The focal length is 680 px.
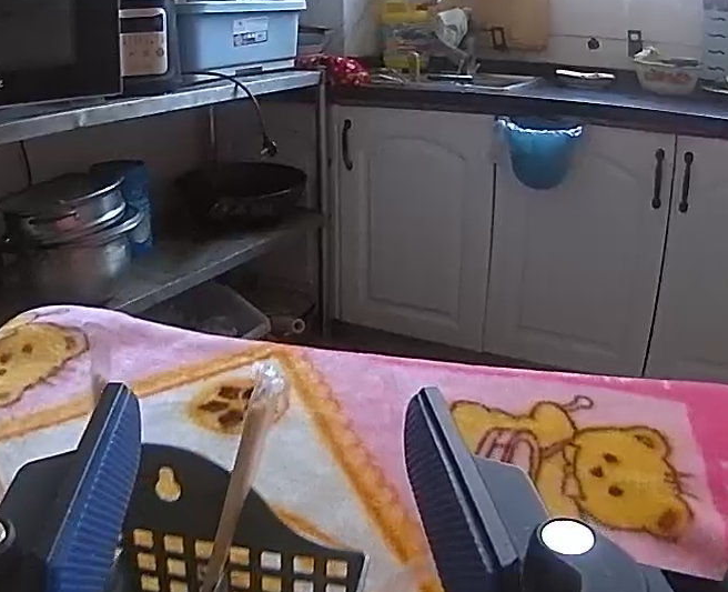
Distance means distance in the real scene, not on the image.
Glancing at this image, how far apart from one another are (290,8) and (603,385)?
121.3 cm

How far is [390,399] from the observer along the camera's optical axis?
615 millimetres

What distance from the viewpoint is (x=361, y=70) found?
1596mm

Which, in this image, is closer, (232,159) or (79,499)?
(79,499)

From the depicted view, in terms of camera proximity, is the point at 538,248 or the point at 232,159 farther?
the point at 232,159

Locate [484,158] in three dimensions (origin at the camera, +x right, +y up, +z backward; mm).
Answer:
(279, 309, -1521)

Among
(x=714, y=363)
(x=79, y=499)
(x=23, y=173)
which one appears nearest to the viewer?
(x=79, y=499)

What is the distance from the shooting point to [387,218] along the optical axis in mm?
1690

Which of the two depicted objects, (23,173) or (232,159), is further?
(232,159)

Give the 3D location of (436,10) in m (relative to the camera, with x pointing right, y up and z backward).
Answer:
(0.216, 0.775, -1.753)

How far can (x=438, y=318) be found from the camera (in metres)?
1.734

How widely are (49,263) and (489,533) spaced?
110.0cm

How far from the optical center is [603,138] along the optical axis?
1377 mm

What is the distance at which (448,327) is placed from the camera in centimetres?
173.1

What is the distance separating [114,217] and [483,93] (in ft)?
2.788

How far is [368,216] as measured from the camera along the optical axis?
1.714m

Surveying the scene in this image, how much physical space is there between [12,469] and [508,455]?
1.303ft

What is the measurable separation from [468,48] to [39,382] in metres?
1.556

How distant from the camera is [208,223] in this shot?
4.966 feet

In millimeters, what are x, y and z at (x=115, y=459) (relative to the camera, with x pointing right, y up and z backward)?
(-38, -26, -99)

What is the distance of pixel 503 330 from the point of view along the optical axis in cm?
165.9

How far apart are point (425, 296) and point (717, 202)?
758 mm

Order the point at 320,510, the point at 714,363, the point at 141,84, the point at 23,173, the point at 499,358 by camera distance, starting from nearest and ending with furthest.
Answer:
1. the point at 320,510
2. the point at 141,84
3. the point at 23,173
4. the point at 714,363
5. the point at 499,358
